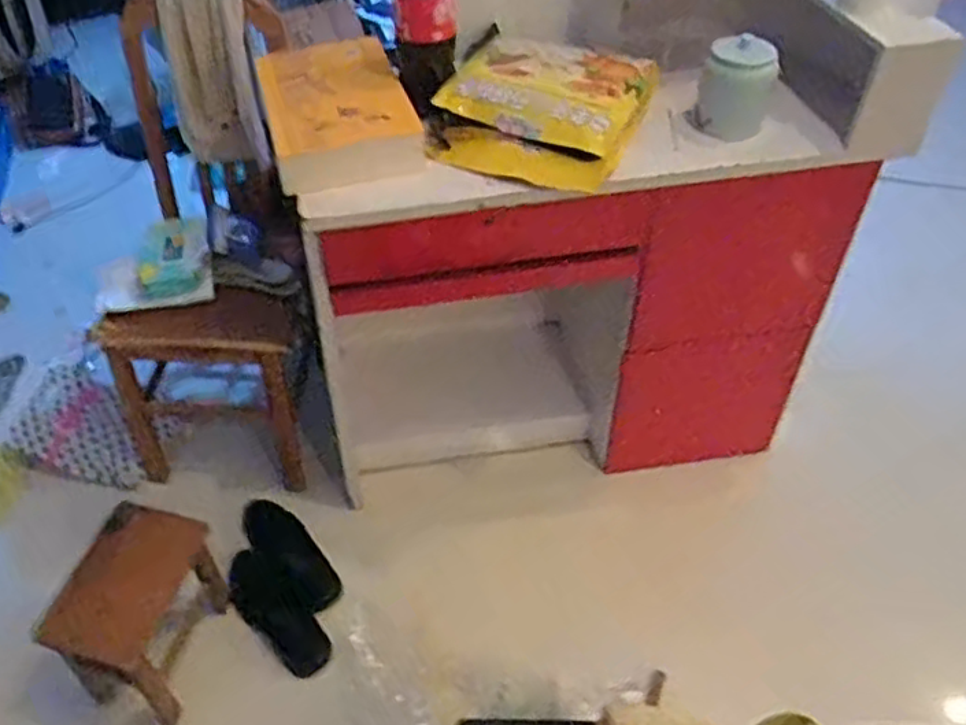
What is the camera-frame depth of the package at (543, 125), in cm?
132.4
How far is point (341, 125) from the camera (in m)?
1.308
